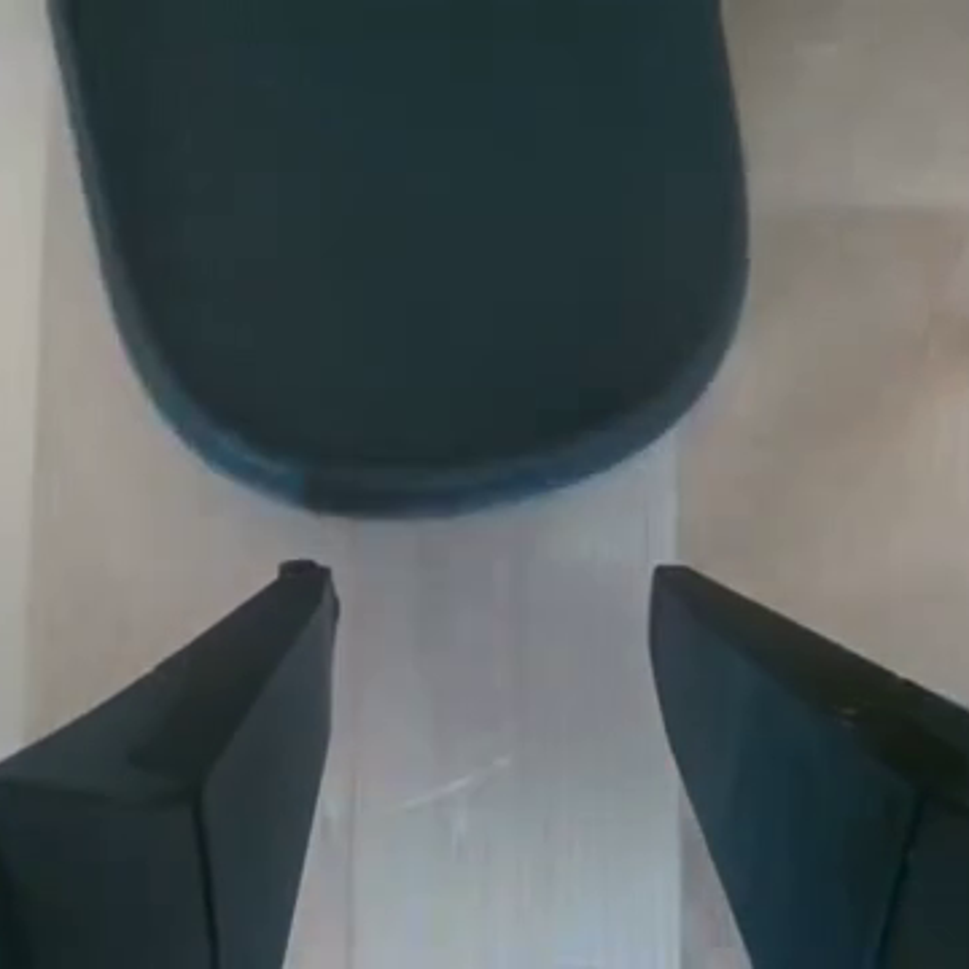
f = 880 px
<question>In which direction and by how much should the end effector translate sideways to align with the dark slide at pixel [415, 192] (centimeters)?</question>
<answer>Left 0.9 cm.</answer>
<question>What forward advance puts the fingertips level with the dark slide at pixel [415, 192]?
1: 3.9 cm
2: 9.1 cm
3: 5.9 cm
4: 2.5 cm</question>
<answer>1</answer>
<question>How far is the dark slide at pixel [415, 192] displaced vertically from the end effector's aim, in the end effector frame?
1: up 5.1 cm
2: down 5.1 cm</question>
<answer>1</answer>
